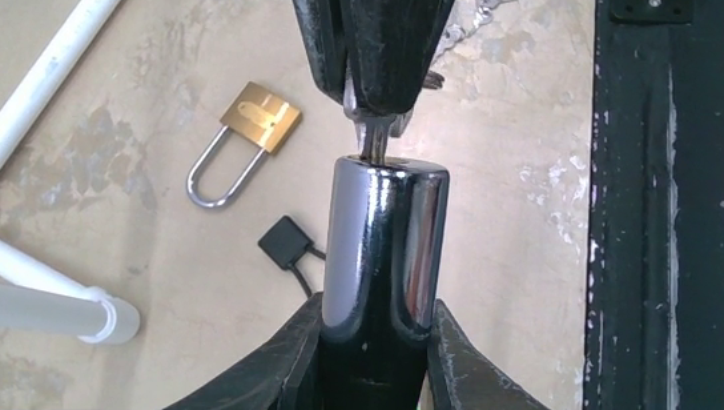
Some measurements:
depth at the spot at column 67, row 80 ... 553 millimetres.
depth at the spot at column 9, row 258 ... 481 millimetres.
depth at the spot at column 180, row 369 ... 464 millimetres.
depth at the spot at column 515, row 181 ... 465 millimetres.
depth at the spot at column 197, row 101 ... 527 millimetres.
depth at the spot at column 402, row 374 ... 105 millimetres.
